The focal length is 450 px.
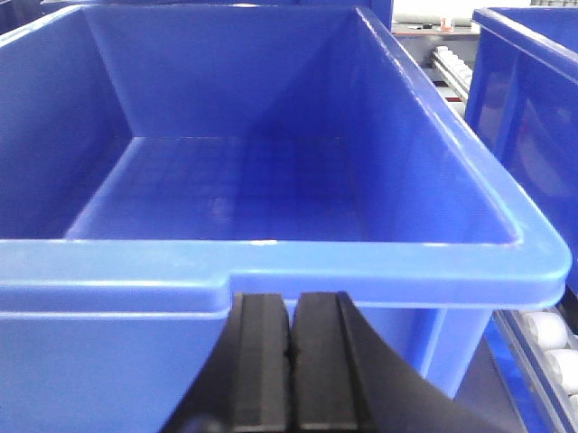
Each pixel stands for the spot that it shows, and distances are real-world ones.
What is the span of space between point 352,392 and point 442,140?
19.3cm

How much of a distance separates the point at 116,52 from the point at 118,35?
22mm

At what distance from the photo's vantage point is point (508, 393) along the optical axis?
1.042 ft

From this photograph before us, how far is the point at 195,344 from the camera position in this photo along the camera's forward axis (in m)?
0.19

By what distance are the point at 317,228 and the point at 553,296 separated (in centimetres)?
28.9

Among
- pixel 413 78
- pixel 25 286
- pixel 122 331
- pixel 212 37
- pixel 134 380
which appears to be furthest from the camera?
pixel 212 37

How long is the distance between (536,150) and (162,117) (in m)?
0.44

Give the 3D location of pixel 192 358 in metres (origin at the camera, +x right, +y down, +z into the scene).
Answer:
(-0.043, 0.071, 0.200)

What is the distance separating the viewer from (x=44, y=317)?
15.7cm

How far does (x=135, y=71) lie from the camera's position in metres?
0.56

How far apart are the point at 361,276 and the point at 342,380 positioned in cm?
7.7

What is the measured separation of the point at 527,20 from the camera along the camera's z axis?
0.52 meters

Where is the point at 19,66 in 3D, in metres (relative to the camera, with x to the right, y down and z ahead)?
(-0.237, -0.118, 0.397)

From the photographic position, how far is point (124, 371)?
20.4 cm

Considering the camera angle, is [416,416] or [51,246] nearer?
[416,416]

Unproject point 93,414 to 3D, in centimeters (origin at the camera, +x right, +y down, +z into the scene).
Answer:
(-9.8, 10.8, 22.7)

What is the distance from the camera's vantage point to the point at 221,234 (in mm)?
428

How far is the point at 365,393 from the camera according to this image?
72 mm

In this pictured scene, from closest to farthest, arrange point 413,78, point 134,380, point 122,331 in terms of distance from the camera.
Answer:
point 122,331 < point 134,380 < point 413,78

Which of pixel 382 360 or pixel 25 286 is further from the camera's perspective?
pixel 25 286

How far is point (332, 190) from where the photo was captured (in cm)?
49.7

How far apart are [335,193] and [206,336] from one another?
0.32 m

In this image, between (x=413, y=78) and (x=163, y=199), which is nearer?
(x=413, y=78)
